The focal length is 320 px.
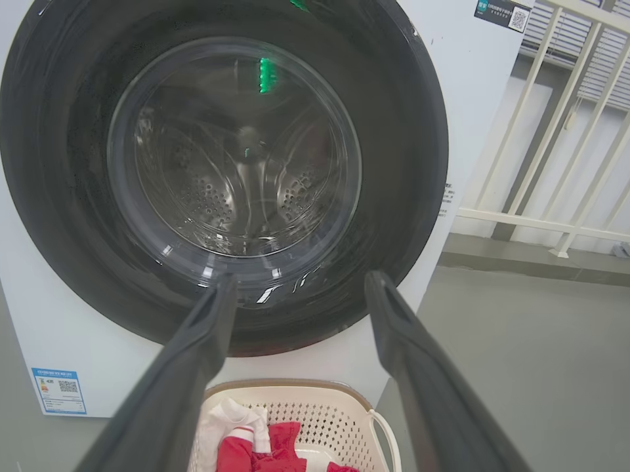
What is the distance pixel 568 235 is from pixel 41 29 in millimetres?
2108

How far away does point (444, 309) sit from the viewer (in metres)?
1.14

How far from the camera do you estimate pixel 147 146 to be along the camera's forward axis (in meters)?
0.39

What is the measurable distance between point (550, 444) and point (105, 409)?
93.3 centimetres

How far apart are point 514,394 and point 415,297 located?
57.7 centimetres

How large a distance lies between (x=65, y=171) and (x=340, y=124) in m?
0.32

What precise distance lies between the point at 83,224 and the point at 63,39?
0.629 feet

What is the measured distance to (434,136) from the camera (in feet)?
1.19

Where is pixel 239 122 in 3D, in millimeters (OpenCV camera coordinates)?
(-93, -141, 399)

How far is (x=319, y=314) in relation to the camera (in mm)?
448

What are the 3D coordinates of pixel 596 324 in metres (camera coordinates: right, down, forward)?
(1.129, 0.353, 1.254)

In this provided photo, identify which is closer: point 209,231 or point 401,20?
point 401,20

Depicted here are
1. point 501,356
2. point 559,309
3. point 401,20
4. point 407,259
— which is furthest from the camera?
point 559,309

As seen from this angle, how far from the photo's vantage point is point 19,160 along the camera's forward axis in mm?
314

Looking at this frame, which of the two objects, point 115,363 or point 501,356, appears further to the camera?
point 501,356

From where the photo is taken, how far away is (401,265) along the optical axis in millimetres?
428

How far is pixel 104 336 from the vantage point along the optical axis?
0.45 metres

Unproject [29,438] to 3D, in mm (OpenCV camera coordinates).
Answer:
(-488, 347, 483)

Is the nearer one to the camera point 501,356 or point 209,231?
point 209,231

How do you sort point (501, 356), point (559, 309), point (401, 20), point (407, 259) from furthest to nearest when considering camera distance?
point (559, 309), point (501, 356), point (407, 259), point (401, 20)

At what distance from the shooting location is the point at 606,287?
162.9 cm

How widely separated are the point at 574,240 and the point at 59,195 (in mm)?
2271

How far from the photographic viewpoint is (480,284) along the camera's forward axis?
1.39 meters
